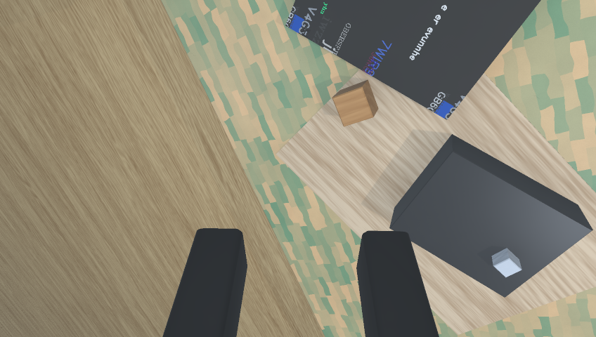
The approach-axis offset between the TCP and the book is 263 mm.
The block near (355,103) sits 273 mm from the gripper's fingertips.
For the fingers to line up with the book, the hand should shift 101 mm to the right.
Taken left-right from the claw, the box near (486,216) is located 178 mm to the right.
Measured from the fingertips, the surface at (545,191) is 340 mm away.
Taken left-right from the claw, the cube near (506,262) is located 195 mm to the right.
